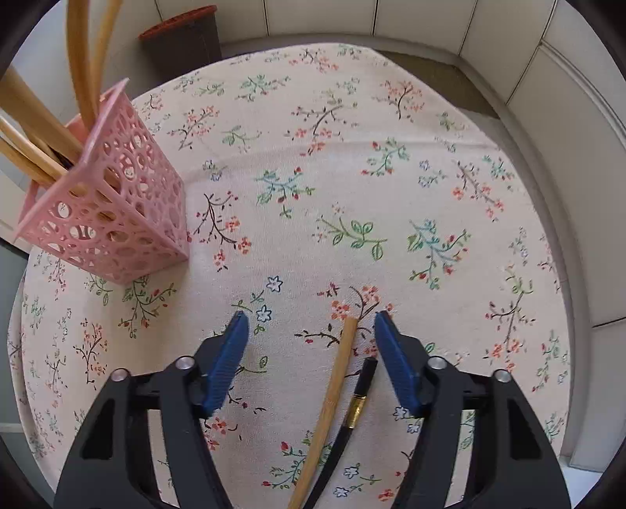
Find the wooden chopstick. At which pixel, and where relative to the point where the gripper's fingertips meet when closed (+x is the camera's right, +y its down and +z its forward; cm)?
(327, 407), offset (0.8, 4.5, -2.0)

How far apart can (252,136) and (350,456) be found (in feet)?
0.776

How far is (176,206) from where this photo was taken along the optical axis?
0.142 metres

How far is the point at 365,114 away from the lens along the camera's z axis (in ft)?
0.609

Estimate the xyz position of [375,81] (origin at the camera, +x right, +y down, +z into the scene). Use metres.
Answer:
(0.065, -0.183, 0.198)

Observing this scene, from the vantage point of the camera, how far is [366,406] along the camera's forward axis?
113 millimetres

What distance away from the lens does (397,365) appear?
83 mm

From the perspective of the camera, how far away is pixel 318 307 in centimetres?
13.3

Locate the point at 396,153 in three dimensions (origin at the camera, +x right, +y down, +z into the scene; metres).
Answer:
(0.065, -0.081, 0.171)

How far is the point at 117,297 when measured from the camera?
134 mm

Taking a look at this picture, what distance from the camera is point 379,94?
196mm

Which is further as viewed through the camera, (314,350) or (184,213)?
(184,213)

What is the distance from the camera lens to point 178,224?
0.139 meters

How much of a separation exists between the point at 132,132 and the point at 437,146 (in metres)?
0.224

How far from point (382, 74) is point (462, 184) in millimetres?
149

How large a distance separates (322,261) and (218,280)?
6.4 cm

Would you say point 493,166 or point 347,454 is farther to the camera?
point 493,166

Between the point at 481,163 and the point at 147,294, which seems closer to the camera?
the point at 147,294
